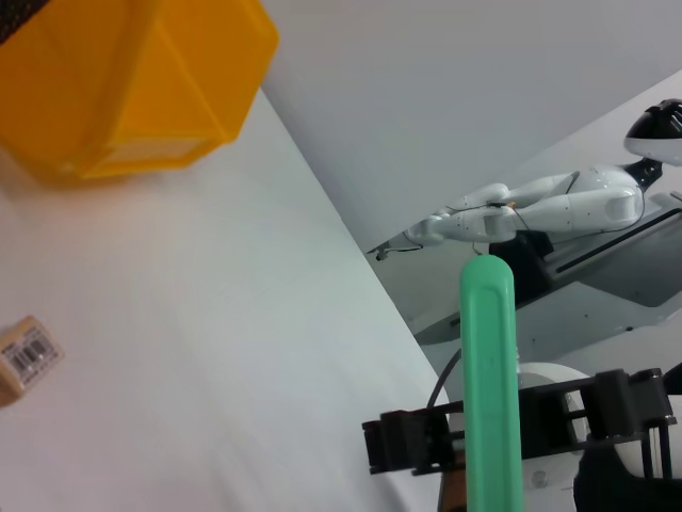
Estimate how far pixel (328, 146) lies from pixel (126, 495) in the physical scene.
57.1 centimeters
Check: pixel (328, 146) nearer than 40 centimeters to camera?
no
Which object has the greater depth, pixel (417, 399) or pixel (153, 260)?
It would be pixel (417, 399).
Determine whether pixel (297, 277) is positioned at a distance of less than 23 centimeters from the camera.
no
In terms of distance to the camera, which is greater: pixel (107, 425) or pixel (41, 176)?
That's pixel (41, 176).
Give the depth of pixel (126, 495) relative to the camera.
28.2 centimeters.
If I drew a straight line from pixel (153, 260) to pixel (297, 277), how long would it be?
Somewhere around 19.0 centimeters.
